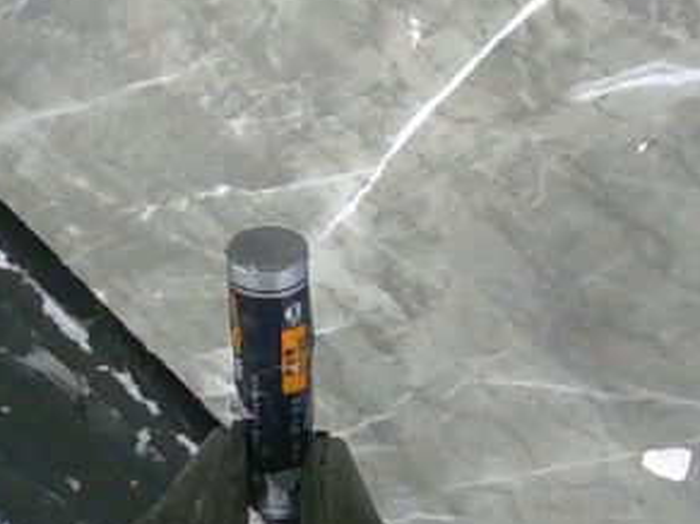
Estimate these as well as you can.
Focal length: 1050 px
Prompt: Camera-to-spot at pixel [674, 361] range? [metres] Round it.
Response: 0.21

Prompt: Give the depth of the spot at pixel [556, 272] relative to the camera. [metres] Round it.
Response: 0.20

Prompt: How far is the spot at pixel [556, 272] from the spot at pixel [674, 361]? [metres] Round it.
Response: 0.03

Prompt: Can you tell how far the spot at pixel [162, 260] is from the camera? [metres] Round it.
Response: 0.22

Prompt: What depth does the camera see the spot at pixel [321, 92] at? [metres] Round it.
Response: 0.20

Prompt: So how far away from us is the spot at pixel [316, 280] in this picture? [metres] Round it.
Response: 0.21

